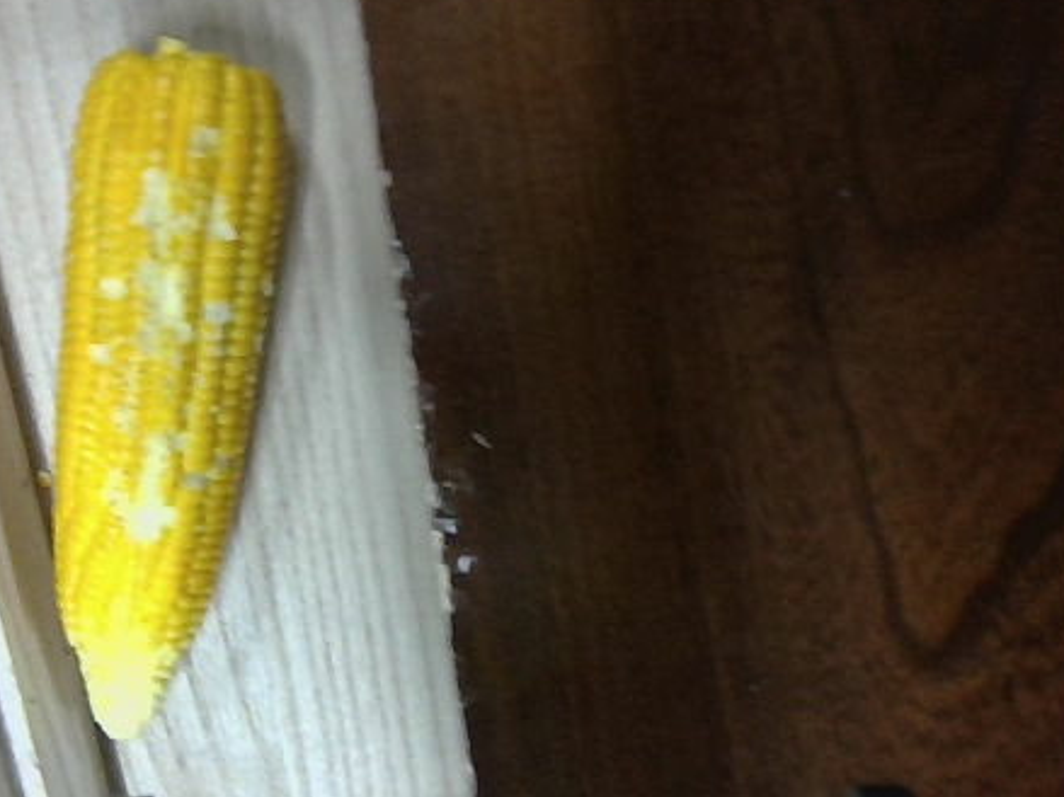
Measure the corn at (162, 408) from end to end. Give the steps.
True size ≈ 17.5 cm
Edge pixels: (142, 727), (186, 50)
Size in the image = √((186 - 142)² + (727 - 50)²) = 678 px
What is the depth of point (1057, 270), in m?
0.217
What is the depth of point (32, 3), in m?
0.293
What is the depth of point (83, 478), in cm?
27.2
